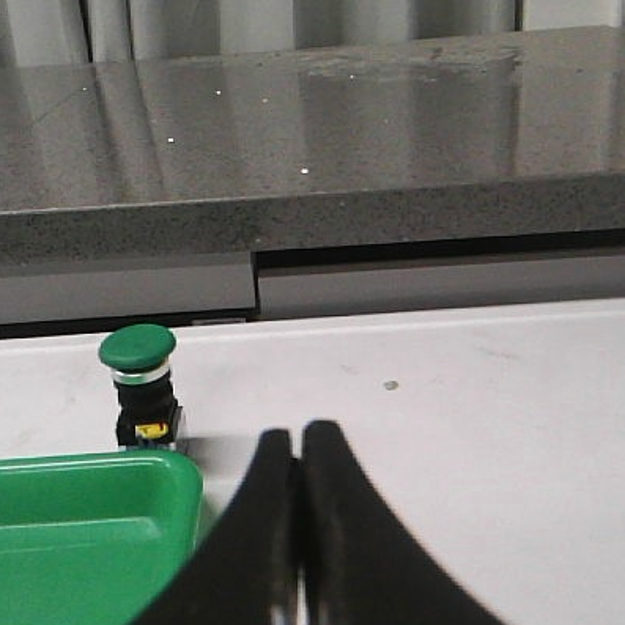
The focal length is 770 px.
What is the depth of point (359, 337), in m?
0.537
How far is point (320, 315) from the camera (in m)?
0.572
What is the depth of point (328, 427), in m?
0.114
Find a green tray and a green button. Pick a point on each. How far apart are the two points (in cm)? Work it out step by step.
Green tray: at (8, 561), depth: about 36.9 cm
Green button: at (134, 348), depth: about 38.8 cm
Offset in the image plane: about 11.3 cm
Depth offset = 38.8 - 36.9 = 1.9 cm
Total distance = sqrt(offset in the image plane^2 + depth offset^2) = sqrt(11.3^2 + 1.9^2) = 11.5 cm
